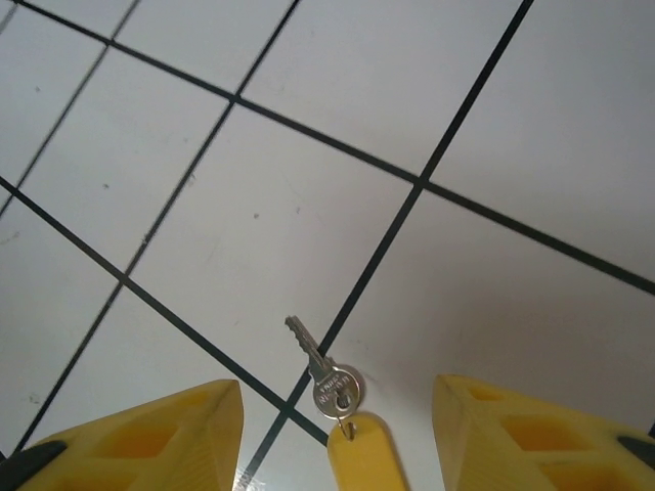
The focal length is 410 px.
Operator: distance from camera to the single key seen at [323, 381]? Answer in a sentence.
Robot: Relative to the camera, the single key seen at [323, 381] sits at a depth of 14.9cm.
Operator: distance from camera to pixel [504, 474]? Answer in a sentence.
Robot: Relative to the camera, pixel [504, 474] sits at a depth of 5.7cm.
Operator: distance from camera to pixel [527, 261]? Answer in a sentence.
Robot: Relative to the camera, pixel [527, 261] sits at a depth of 13.8cm.
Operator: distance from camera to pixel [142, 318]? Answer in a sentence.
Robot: Relative to the camera, pixel [142, 318] sits at a depth of 18.0cm.
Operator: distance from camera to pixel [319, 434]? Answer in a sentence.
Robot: Relative to the camera, pixel [319, 434] sits at a depth of 14.6cm.
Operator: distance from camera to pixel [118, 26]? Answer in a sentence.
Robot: Relative to the camera, pixel [118, 26] sits at a depth of 23.0cm.
